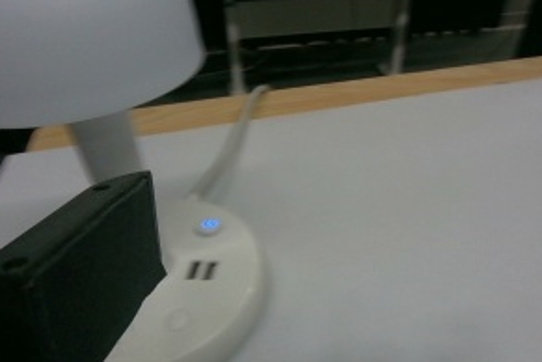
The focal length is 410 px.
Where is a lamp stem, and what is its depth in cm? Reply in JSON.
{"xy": [103, 135], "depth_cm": 15.7}
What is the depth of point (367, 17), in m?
1.744
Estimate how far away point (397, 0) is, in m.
1.664
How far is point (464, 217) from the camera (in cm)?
30.0
